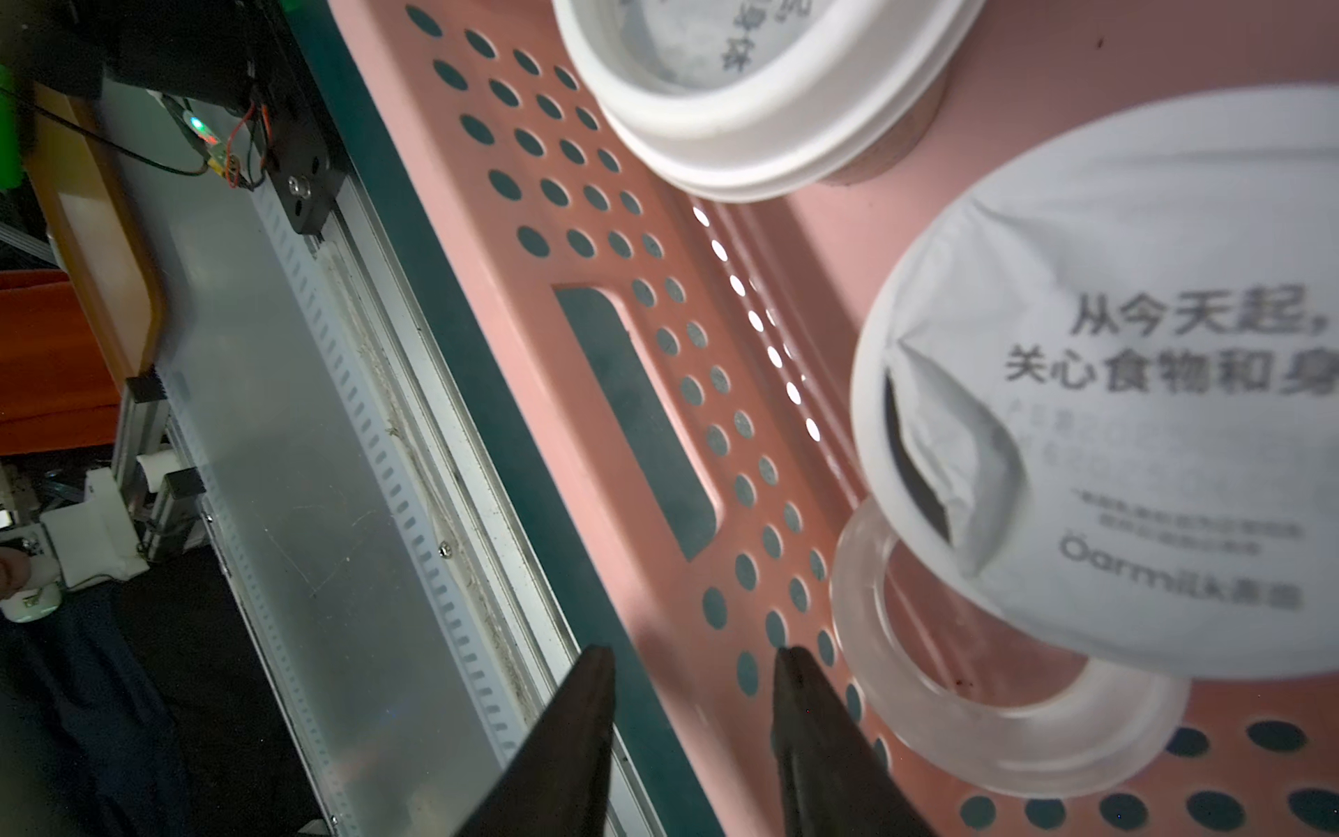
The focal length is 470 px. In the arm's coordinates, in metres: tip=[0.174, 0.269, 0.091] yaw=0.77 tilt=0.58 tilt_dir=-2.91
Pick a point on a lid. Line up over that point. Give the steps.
Lid: at (1099, 338)
Spot straight below the gripper: (686, 676)
Gap right in the picture ≈ 0.057 m
Gap up in the picture ≈ 0.065 m
Picture right, in the arm's axes = (cos(yaw), sin(yaw)) = (cos(0.77), sin(0.77)) = (0.718, 0.696)
Picture up, in the arm's axes = (-sin(yaw), cos(yaw)) = (-0.696, 0.718)
Move = gap right * picture right + gap up * picture up = 0.057 * (0.718, 0.696) + 0.065 * (-0.696, 0.718) = (-0.004, 0.086) m
Target = tip + move = (0.174, 0.269) + (-0.004, 0.086) = (0.170, 0.355) m
Length of the move = sqrt((-0.004)^2 + 0.086^2) = 0.086 m
Lined up to begin with (within 0.02 m)? 0.086 >= 0.02, so no
